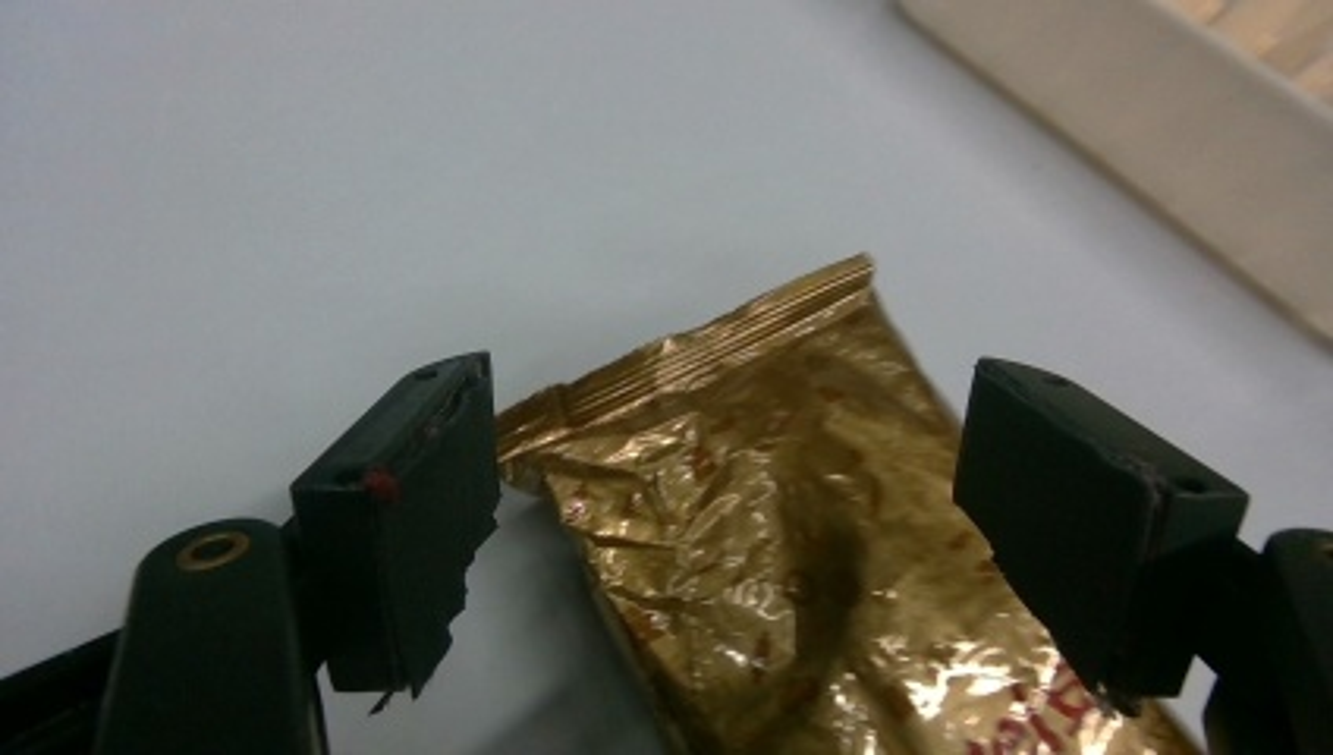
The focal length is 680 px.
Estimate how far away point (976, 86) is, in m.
0.240
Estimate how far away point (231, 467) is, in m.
0.120
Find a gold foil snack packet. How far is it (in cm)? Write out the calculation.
Pixel: (787, 520)
Edges: (657, 709), (958, 508)
Span in pixels = √((958 - 657)² + (709 - 508)²) = 362 px
True span ≈ 5.3 cm
Depth = focal length × true span / span in pixels = 680 × 5.3 / 362 = 10.0 cm
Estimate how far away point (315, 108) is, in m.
0.170
